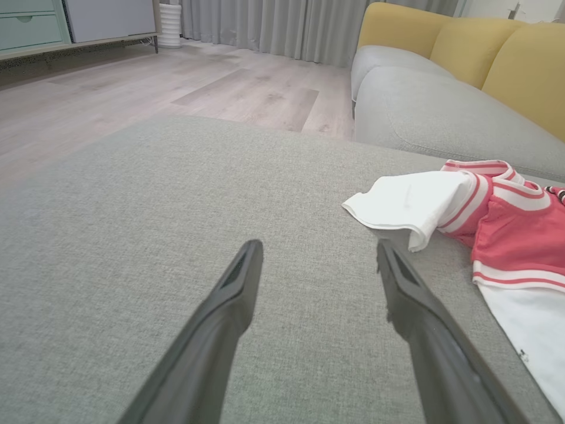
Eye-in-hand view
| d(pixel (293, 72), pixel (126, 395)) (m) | 2.93 |
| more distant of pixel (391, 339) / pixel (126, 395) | pixel (391, 339) |
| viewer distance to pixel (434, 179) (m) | 0.23 |
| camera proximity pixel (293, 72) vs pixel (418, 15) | pixel (418, 15) |
